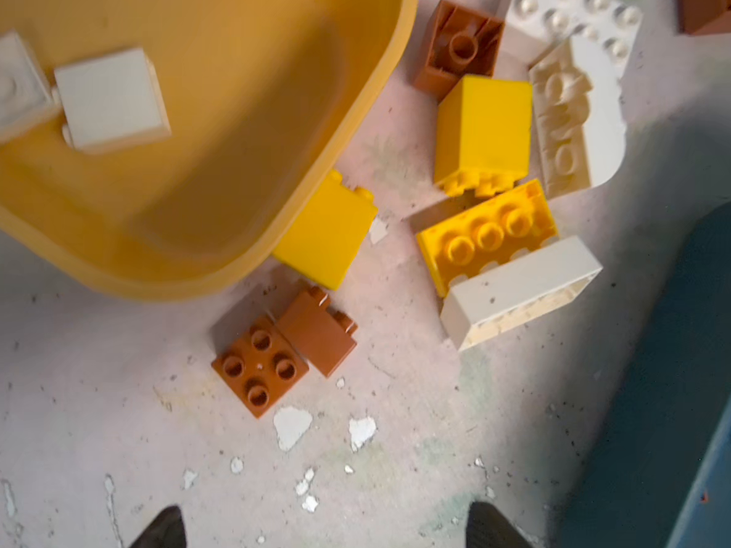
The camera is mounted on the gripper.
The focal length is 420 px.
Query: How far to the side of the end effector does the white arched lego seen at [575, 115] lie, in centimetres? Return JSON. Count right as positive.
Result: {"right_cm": 11.9}
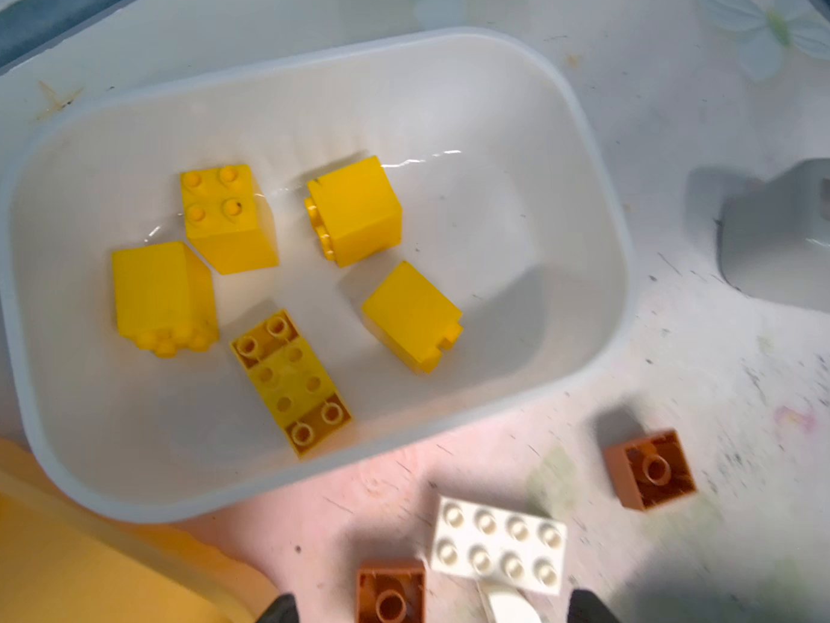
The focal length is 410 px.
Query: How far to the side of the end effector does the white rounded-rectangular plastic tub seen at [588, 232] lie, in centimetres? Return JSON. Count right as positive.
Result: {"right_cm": 7.7}
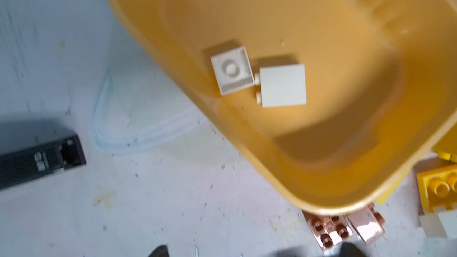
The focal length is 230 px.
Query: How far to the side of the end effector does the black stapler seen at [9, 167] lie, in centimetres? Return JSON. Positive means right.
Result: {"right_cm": -20.0}
